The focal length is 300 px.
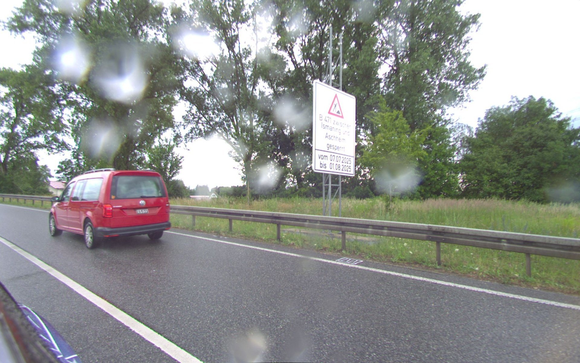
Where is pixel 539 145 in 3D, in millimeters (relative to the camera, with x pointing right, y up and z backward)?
(21823, 2952, -25904)

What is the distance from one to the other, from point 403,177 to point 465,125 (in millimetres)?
22713

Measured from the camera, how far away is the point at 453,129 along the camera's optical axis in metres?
30.1

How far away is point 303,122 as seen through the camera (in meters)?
36.3

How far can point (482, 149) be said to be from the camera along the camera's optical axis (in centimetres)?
3062

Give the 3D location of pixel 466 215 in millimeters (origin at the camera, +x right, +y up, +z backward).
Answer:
(7194, -1368, -12001)

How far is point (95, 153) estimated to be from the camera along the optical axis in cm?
3936

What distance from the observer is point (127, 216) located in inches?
226

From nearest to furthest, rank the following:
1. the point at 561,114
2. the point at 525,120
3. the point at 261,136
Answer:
the point at 261,136, the point at 561,114, the point at 525,120

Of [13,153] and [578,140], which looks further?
[13,153]

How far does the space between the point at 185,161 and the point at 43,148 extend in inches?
1830

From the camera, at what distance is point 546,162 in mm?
25080

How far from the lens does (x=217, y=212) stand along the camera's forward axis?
959 cm

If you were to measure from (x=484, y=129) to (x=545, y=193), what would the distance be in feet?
45.2

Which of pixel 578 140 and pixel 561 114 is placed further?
pixel 561 114

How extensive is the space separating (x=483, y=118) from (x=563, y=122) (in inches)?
345

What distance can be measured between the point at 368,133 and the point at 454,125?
23.4 m

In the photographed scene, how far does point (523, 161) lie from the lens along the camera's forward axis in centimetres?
2657

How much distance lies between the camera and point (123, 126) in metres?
38.5

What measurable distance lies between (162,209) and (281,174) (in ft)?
108

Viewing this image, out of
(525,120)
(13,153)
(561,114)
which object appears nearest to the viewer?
(561,114)

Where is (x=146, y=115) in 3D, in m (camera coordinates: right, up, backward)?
(-20.40, 9.26, -44.28)

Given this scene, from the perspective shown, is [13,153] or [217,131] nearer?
[217,131]
